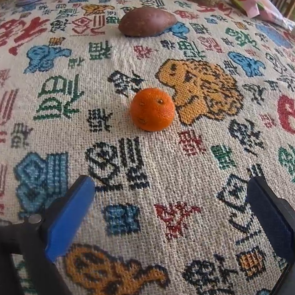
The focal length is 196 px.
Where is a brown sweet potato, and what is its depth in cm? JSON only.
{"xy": [147, 21], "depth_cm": 21.0}
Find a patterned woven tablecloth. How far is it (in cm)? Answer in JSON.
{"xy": [204, 55], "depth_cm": 23.2}
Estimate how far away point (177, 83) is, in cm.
18.9
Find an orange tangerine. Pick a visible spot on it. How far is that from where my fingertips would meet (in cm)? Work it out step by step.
Where the fingertips would meet: pixel (169, 173), depth ≈ 13.1 cm
Orange tangerine: pixel (152, 109), depth ≈ 13.4 cm
Forward = object depth - fingertip depth = 13.4 - 13.1 = 0.3 cm
Right of the fingertips ≈ -1.1 cm
Down from the fingertips ≈ -4.4 cm
Total distance = sqrt(forward^2 + right^2 + down^2) = sqrt(0.3^2 + (-1.1)^2 + (-4.4)^2) = 4.5 cm
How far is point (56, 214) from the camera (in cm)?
6.7
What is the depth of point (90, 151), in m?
0.129
